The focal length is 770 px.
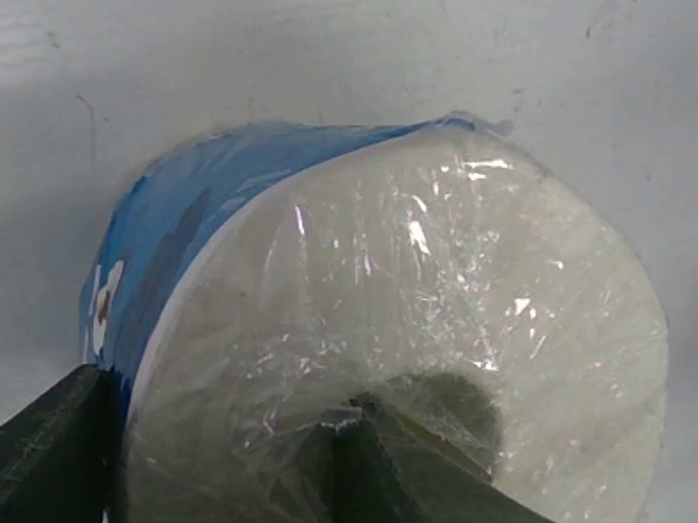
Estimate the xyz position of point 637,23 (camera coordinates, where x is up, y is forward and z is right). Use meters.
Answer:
(0.081, 0.279, 0.097)

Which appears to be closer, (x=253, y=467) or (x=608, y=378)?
(x=253, y=467)

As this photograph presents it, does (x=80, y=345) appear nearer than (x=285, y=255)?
No

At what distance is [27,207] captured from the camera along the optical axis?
0.641 ft

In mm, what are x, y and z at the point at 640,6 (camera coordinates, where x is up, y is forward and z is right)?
(86, 278, 97)

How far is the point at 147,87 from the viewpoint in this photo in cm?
20.5

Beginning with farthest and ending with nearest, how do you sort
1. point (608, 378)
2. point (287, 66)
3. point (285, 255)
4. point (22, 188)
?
point (287, 66) → point (22, 188) → point (608, 378) → point (285, 255)

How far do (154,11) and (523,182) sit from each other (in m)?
0.12

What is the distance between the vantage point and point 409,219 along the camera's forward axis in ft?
0.41

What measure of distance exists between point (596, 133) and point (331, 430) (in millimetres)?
193

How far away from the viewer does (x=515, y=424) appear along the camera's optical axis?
139mm

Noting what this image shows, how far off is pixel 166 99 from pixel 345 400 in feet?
0.39

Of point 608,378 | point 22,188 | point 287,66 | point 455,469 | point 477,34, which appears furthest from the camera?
point 477,34

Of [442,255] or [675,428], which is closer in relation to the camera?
[442,255]

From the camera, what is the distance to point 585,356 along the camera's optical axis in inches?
5.62

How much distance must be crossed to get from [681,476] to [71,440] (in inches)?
11.74

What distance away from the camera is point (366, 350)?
0.408 feet

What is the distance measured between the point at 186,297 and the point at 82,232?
4.12 inches

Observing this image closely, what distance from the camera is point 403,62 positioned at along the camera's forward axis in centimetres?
24.0

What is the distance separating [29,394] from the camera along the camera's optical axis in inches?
8.02

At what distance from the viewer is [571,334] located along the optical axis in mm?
141

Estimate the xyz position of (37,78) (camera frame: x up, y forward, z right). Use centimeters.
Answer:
(4.7, 19.2, -8.1)

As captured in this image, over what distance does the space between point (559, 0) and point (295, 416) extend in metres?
0.19
